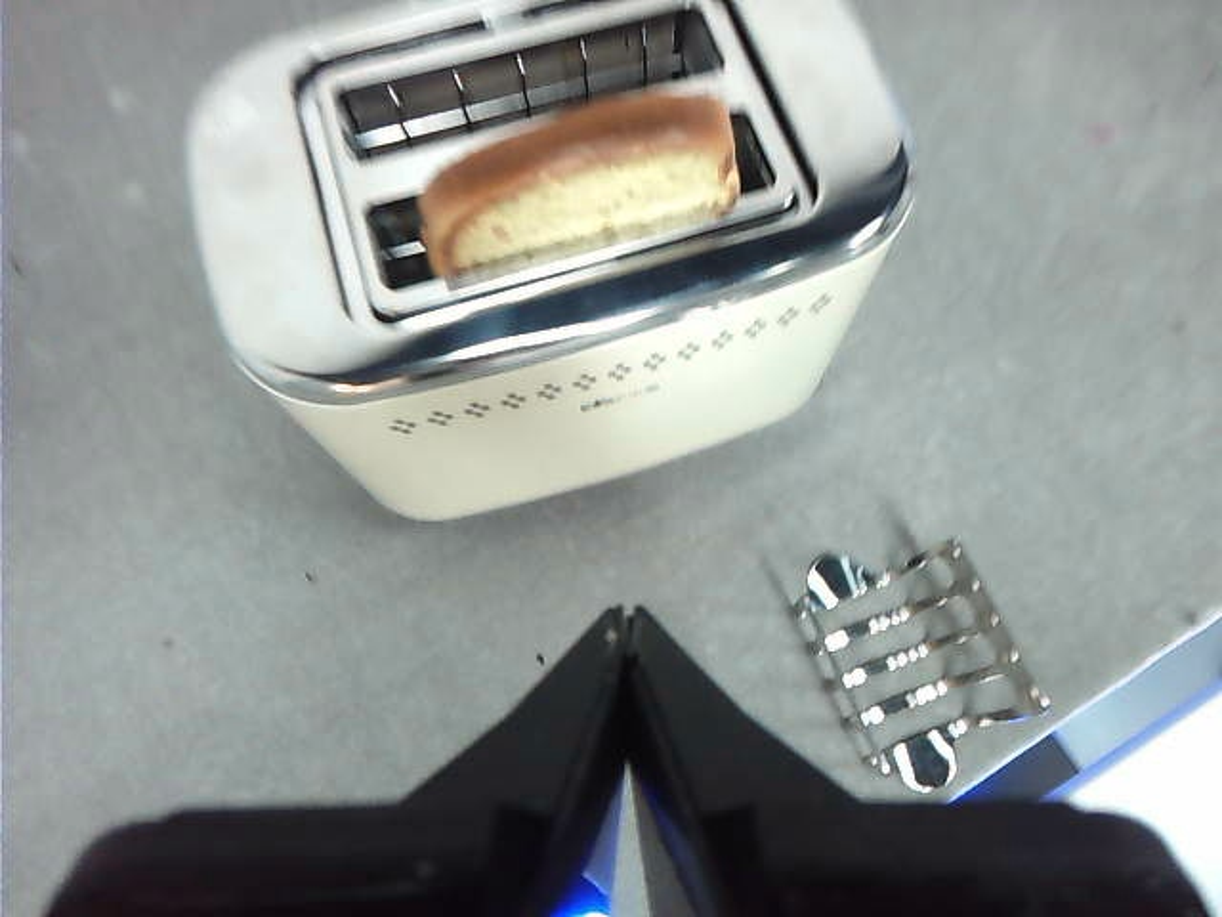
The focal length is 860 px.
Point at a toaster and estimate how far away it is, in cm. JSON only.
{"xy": [575, 402], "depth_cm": 32.4}
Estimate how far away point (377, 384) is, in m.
0.277
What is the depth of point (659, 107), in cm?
26.3
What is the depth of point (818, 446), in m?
0.457
